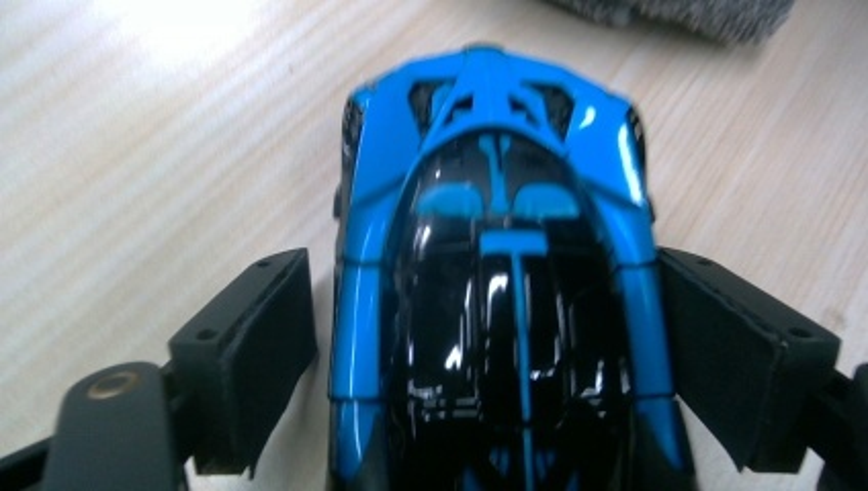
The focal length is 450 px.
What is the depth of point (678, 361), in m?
0.078
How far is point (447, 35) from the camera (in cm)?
13.7
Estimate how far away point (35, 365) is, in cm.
10.0
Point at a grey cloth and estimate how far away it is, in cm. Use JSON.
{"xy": [735, 21], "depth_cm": 12.7}
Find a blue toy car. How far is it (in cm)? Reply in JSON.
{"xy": [502, 391], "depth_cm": 6.9}
